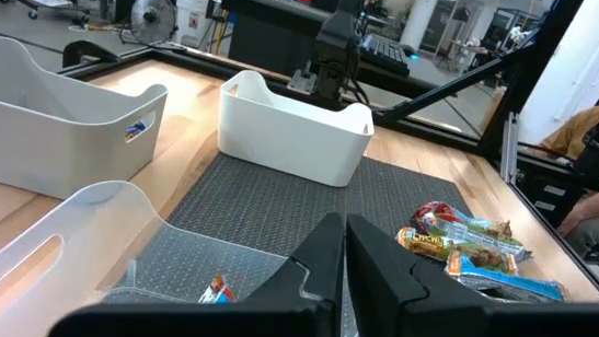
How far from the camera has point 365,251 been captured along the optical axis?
8.0 cm

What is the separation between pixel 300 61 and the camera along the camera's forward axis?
1151 mm

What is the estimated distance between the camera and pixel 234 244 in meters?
0.302

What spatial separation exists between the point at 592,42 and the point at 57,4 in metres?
4.770

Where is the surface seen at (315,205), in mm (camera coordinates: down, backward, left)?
(44, -423, -20)

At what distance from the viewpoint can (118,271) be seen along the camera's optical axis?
0.850 feet

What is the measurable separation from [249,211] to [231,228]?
35 mm

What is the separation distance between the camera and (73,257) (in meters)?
0.226

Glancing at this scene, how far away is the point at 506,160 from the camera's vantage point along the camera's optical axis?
69.3cm

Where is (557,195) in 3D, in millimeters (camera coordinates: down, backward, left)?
(60, -759, -573)

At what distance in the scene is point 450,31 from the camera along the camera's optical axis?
10.735 feet

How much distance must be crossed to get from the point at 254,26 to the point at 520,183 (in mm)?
925

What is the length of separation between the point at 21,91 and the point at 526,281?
22.05 inches

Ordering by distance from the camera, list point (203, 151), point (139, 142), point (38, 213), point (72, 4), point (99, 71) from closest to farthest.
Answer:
point (38, 213) → point (139, 142) → point (203, 151) → point (99, 71) → point (72, 4)

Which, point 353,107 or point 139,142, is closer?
point 139,142

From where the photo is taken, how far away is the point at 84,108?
400 mm

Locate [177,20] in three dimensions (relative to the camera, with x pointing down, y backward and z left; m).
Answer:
(-1.399, -3.356, 1.144)

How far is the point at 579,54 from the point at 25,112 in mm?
3793

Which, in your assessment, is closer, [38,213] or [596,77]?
[38,213]

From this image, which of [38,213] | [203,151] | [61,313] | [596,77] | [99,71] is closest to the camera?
[61,313]

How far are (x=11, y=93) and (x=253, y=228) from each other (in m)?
0.305

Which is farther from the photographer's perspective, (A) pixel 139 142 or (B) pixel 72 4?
(B) pixel 72 4

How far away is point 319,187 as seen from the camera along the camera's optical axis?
0.462 metres
